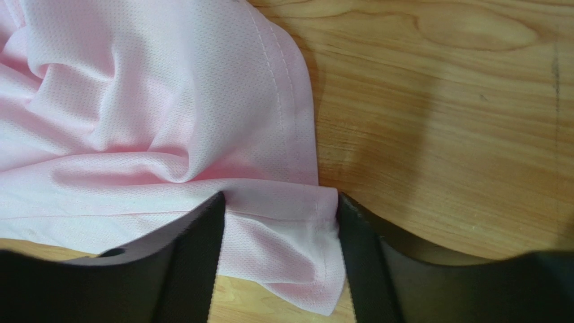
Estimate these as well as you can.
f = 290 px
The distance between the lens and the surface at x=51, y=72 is 14.5 centimeters.
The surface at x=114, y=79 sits 14.6 centimeters from the camera.
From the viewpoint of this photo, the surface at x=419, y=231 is 15.1 centimeters away.
